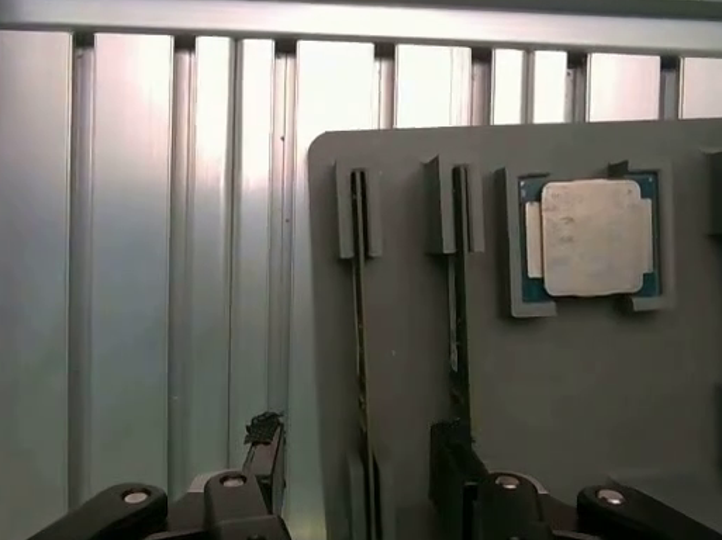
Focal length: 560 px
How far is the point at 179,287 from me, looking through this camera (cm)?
From the viewpoint of this photo, the point at 179,287 is 21.6 cm away.

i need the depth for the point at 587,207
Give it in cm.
Looking through the camera, the point at 587,207 is about 21.0 cm away.

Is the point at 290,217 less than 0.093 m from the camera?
No.

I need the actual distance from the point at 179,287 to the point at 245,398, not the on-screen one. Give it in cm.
Measured point to point, the point at 179,287 and the point at 245,398 are 5.2 cm apart.

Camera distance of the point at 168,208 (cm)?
Looking through the camera, the point at 168,208 is about 21.4 cm away.

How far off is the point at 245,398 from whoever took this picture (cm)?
The camera is separated from the point at 245,398 by 21.9 cm.

